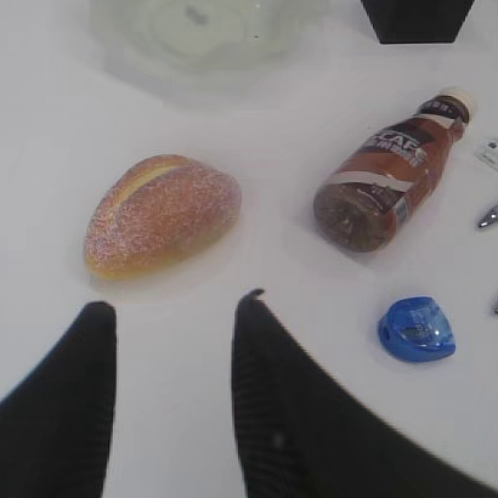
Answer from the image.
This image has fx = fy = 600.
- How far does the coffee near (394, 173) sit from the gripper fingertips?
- 306 millimeters.
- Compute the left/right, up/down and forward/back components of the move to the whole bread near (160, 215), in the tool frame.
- Left: 6 millimeters, down: 71 millimeters, forward: 224 millimeters.
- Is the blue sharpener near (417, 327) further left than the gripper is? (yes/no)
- No.
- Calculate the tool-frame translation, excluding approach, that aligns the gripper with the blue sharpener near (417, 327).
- Right: 149 millimeters, down: 137 millimeters.
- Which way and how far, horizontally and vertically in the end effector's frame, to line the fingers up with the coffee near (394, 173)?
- Right: 144 millimeters, down: 58 millimeters.
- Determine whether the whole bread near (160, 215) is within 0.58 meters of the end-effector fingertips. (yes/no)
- Yes.
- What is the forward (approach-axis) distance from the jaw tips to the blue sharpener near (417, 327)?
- 209 millimeters.
